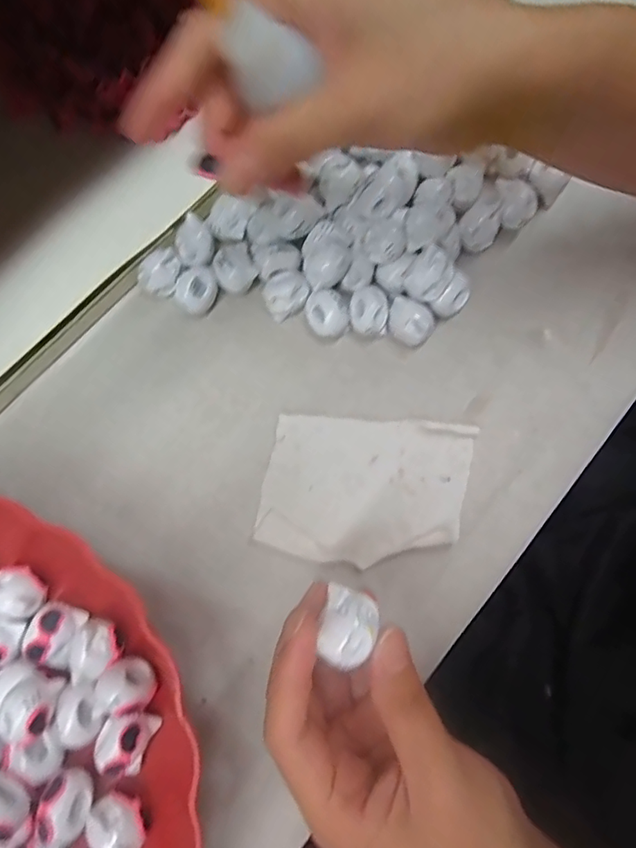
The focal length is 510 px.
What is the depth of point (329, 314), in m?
0.262
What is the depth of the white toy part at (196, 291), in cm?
27.5
